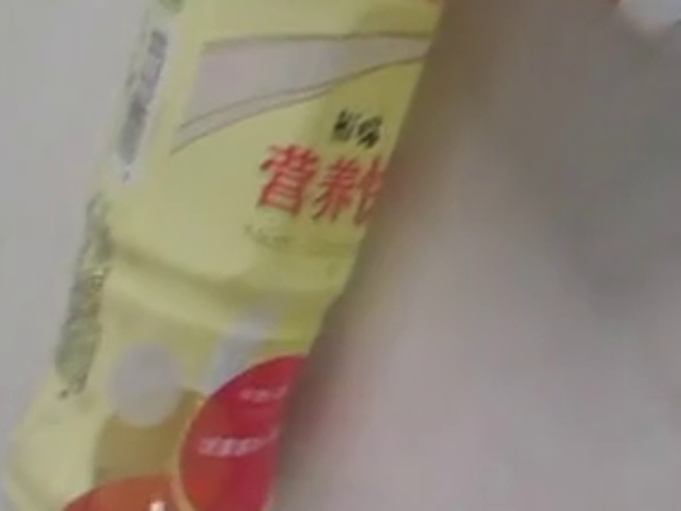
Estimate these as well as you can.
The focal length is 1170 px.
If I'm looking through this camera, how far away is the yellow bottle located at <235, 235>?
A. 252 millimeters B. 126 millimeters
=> A. 252 millimeters
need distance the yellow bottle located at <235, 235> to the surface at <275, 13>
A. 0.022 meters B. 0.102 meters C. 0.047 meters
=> C. 0.047 meters
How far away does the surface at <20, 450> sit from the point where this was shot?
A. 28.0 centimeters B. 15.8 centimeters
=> A. 28.0 centimeters
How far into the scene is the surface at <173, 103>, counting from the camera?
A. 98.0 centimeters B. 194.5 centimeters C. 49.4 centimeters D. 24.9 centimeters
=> D. 24.9 centimeters
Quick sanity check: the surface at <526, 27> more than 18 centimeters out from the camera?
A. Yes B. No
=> A. Yes
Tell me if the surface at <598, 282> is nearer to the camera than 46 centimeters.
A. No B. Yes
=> B. Yes
